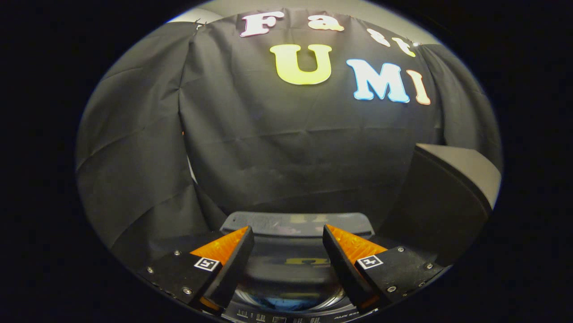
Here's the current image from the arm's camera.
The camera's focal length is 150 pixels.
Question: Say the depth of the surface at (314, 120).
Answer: 21.3 inches

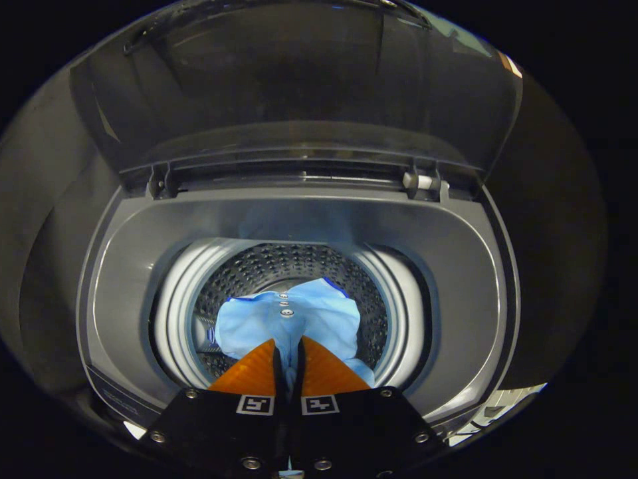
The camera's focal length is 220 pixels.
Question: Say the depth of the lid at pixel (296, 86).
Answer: 4.8 inches

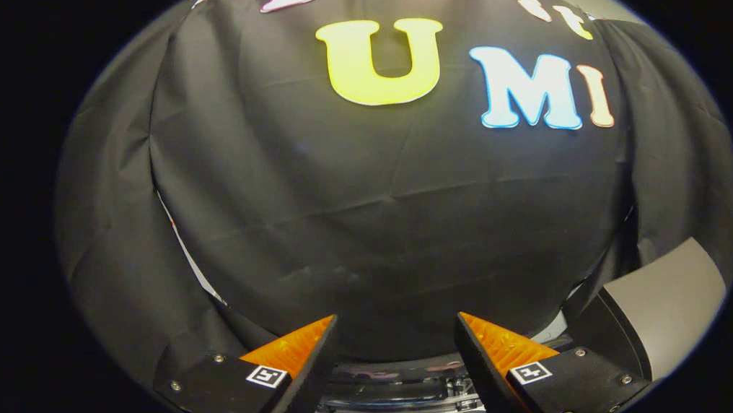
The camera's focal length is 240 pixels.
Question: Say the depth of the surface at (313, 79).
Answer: 19.6 inches

